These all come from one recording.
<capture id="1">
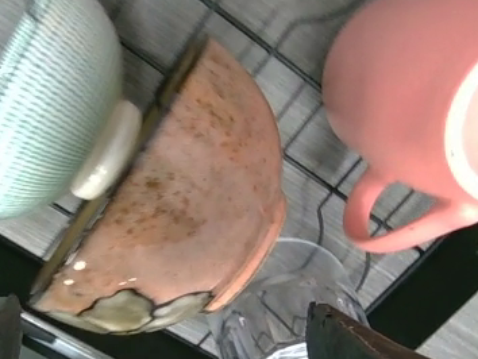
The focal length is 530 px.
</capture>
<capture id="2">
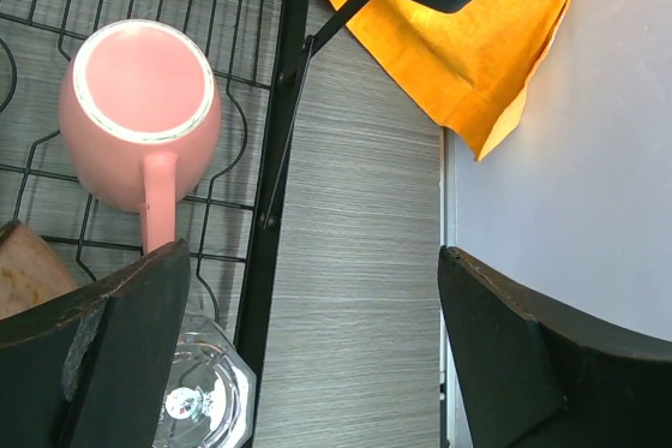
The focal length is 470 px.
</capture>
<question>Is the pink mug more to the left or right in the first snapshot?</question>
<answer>right</answer>
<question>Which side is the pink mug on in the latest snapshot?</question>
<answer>left</answer>
